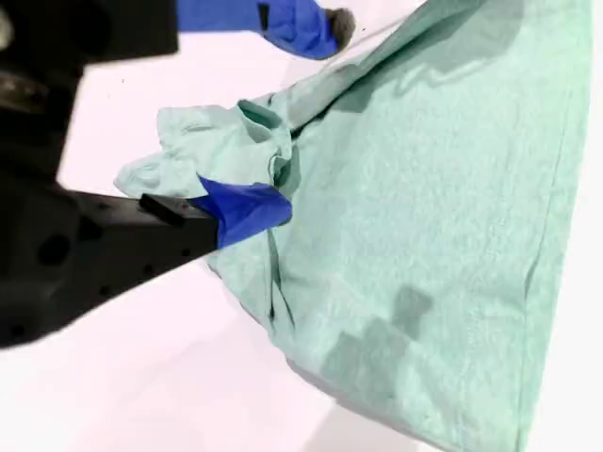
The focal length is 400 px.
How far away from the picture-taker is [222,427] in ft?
0.585

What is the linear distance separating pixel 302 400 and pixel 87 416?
13.9 centimetres

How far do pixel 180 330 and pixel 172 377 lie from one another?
25 mm

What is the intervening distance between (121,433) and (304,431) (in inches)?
4.29

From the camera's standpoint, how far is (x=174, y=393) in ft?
0.661

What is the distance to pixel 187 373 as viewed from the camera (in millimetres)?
203

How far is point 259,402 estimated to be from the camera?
174 millimetres

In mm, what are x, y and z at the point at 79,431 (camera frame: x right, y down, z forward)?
(-129, 126, 222)

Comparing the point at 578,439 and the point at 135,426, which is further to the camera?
the point at 135,426

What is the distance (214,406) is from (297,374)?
0.152ft

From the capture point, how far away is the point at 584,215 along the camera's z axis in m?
0.136

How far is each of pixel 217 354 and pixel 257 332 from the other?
26mm

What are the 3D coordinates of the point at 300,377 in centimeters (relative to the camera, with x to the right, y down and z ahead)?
(-0.9, 7.3, 16.9)

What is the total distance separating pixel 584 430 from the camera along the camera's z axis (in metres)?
0.116

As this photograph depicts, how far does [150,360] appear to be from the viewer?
8.69 inches

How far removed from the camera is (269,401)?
172 millimetres

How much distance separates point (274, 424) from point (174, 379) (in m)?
0.067

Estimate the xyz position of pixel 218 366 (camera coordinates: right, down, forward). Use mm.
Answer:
(-50, 78, 195)

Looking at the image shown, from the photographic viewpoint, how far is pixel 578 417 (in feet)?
0.389
